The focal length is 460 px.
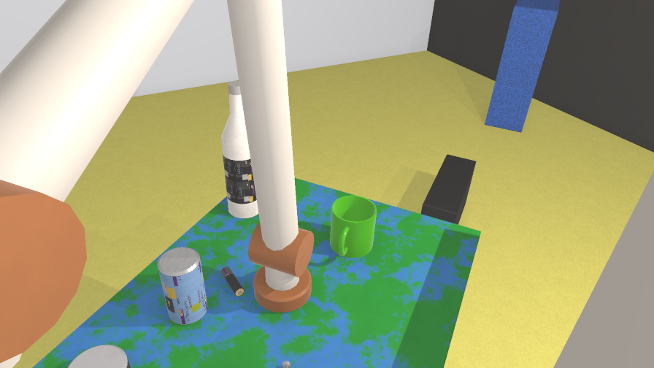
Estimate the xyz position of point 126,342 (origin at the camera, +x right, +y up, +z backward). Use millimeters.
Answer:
(-326, -257, -748)

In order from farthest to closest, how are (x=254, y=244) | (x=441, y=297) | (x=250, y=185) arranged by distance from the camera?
(x=250, y=185)
(x=441, y=297)
(x=254, y=244)

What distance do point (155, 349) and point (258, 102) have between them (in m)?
0.446

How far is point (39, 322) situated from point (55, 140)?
0.090 m

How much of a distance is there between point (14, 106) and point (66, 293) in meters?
0.097

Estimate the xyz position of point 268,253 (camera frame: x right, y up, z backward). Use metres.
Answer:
(-0.097, -0.113, -0.755)

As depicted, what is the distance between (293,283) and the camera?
2.651 feet

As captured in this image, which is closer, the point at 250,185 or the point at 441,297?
the point at 441,297

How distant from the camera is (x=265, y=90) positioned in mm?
560

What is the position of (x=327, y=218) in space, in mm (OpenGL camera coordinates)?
(1, -78, -1037)

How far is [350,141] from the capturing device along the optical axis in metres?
2.865

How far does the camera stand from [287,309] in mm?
802

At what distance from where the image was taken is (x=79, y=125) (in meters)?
0.246

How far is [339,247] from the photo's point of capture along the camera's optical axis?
0.876 metres

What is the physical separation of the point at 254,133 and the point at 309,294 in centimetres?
35.6

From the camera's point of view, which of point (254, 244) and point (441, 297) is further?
point (441, 297)

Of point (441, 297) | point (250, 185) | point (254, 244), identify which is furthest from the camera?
point (250, 185)

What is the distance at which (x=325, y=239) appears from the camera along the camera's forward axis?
976 millimetres

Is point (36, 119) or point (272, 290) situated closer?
point (36, 119)

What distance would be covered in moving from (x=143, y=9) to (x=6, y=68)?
8.5 centimetres

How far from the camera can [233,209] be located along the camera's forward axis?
3.348 ft

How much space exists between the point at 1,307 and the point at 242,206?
809 millimetres

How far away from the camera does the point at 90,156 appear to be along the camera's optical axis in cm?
26.0
